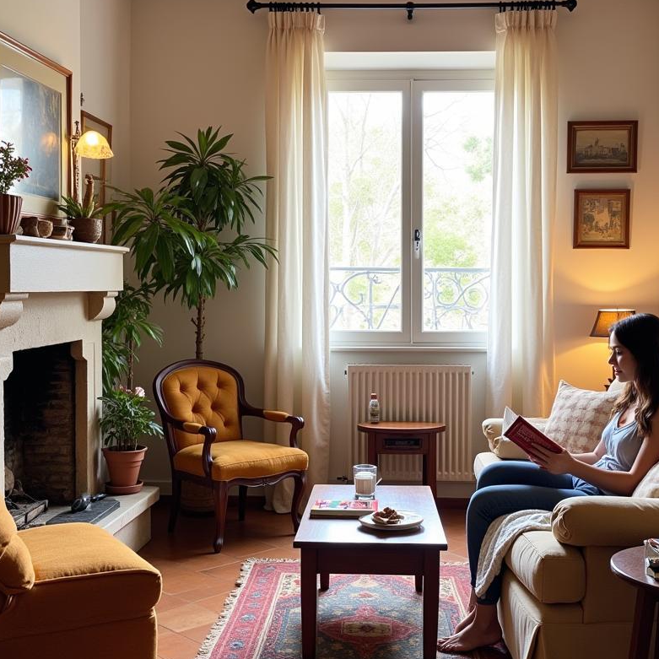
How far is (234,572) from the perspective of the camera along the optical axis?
4150 mm

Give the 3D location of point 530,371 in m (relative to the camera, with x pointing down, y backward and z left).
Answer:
(0.25, -5.17, -1.19)

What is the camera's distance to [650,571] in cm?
218

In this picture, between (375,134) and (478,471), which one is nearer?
(478,471)

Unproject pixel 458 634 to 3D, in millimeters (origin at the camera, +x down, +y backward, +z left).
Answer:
(1125, -3218, -477)

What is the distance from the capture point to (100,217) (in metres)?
4.42

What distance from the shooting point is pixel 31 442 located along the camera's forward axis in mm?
4187

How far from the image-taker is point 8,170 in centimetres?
331

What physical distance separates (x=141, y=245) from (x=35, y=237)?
127 cm

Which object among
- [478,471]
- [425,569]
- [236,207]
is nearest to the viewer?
[425,569]

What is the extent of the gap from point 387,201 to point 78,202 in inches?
84.8

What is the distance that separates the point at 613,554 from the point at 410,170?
3.49 m

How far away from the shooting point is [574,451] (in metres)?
3.86

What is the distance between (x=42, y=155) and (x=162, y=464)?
234 centimetres

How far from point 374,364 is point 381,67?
1878 millimetres

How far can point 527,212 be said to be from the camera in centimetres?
519

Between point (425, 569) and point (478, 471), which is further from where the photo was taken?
point (478, 471)

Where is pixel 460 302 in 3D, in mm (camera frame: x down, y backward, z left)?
(-172, -5570, -833)

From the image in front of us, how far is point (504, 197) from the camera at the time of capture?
5238 millimetres

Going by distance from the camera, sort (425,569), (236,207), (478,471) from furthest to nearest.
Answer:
(236,207) → (478,471) → (425,569)

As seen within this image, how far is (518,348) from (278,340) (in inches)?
56.9

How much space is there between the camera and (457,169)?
18.2 ft

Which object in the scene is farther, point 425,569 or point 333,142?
point 333,142
